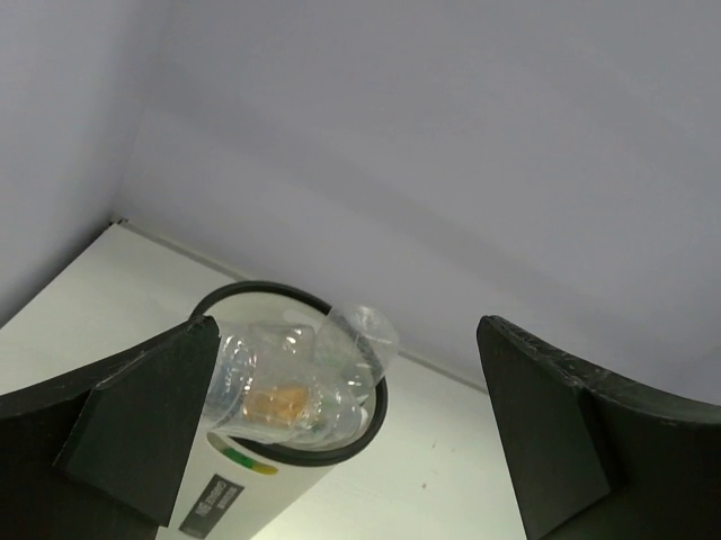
**How far off is the bin at (265,495) from whoever took this picture? A rough figure will do.**
It's roughly 15 in from the lens.

**Distance between the bin at (265,495) and the spot at (79,110) please
A rough figure will do.**
roughly 18 in

**How far apart are the bottles at (295,384) and the spot at (259,138) in real space, point to point? A rough figure will do.**
Roughly 18 in.

